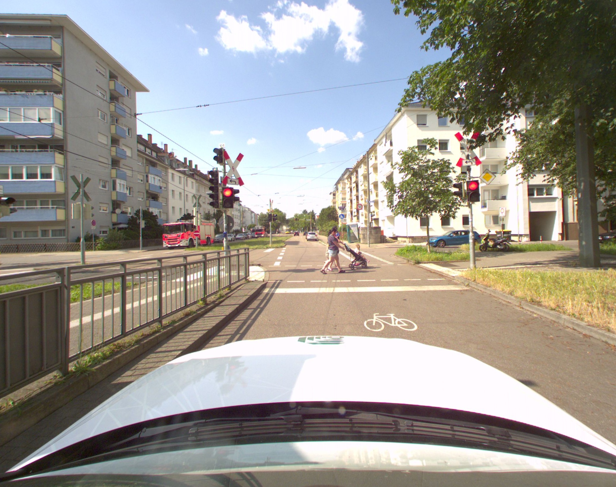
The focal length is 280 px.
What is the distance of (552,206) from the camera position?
27.6 meters

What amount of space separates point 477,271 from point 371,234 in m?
21.8

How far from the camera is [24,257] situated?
2535cm

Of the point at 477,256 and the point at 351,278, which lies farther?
the point at 477,256

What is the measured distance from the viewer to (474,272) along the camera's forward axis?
24.9 ft

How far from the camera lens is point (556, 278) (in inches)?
259

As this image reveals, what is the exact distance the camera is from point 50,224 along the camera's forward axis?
2924 cm

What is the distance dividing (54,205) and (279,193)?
22.7 meters

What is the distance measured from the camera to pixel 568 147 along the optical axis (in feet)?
33.9

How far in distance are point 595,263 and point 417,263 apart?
5.54 meters

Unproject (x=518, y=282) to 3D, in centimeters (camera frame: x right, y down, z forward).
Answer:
(465, 84, 616)

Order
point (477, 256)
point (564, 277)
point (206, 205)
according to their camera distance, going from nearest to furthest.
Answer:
point (564, 277) → point (477, 256) → point (206, 205)

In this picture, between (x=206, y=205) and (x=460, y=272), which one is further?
(x=206, y=205)

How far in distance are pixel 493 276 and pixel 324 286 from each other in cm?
422

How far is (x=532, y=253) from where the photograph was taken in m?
14.3

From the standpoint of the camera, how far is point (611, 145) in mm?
10444

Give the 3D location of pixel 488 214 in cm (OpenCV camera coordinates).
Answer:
(2013, -325, 3088)

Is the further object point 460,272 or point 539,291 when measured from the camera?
point 460,272

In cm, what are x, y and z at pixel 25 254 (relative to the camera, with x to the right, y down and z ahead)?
(-2679, 94, 2807)

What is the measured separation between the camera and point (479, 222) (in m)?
30.6

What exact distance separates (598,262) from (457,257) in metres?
4.45

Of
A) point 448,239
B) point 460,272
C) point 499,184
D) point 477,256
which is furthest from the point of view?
point 499,184

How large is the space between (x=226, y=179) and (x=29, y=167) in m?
29.8
